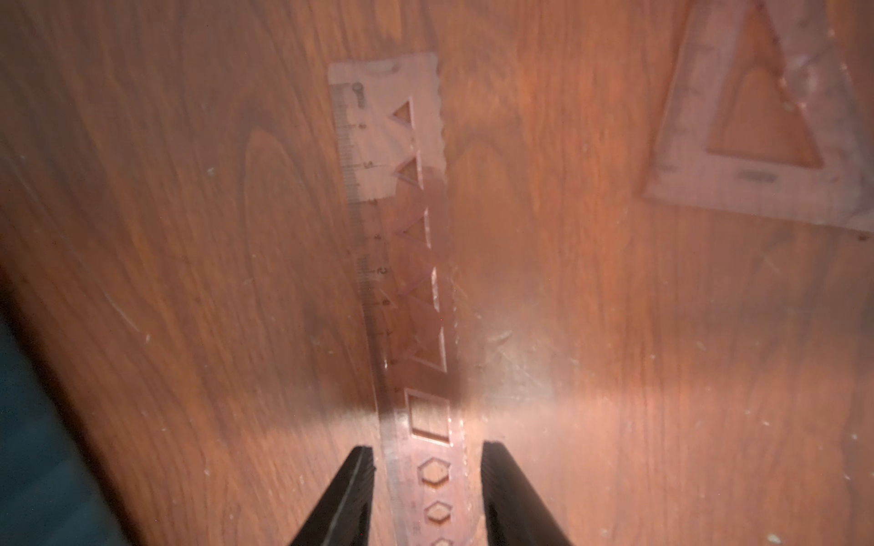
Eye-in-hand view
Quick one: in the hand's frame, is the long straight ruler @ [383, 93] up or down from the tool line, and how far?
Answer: up 9.2 centimeters
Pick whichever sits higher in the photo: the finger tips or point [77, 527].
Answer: the finger tips
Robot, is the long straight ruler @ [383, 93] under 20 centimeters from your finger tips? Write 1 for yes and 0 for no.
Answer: 1
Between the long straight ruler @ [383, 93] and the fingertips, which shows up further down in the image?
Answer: the fingertips
